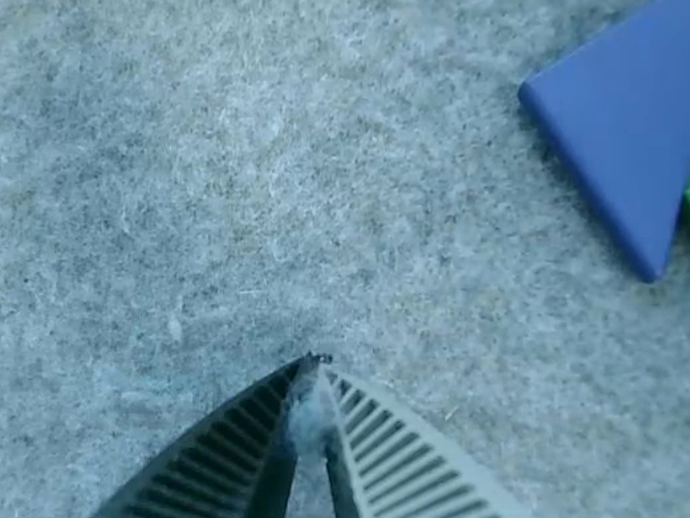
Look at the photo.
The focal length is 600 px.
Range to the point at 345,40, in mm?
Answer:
137 mm
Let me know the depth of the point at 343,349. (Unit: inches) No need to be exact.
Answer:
5 in
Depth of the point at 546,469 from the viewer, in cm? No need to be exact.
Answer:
12 cm
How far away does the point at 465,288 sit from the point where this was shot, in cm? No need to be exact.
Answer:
13 cm
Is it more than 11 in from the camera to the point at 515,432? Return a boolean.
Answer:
false
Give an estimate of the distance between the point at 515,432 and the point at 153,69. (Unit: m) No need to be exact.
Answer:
0.12 m
